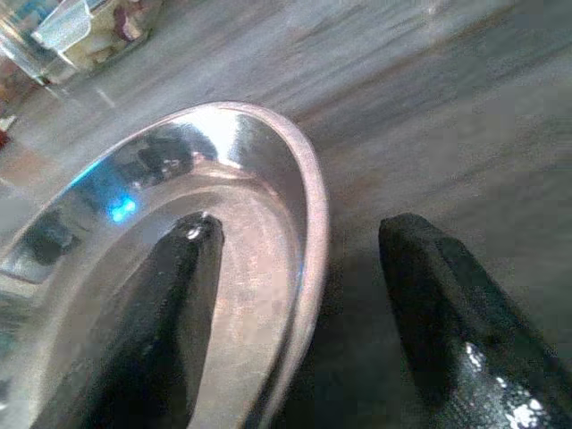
pixel (x=235, y=337) vs pixel (x=205, y=193) nearer camera:
pixel (x=235, y=337)
point-to-point distance pixel (x=462, y=81)–pixel (x=514, y=144):
4 cm
more distant of pixel (x=514, y=144) / pixel (x=462, y=81):
pixel (x=462, y=81)
pixel (x=444, y=145) depth:
11 cm
sensor-to-pixel (x=546, y=76) distance:
11 cm
depth of pixel (x=331, y=42):
19 cm
Euclidean pixel (x=444, y=145)–pixel (x=235, y=337):
9 cm
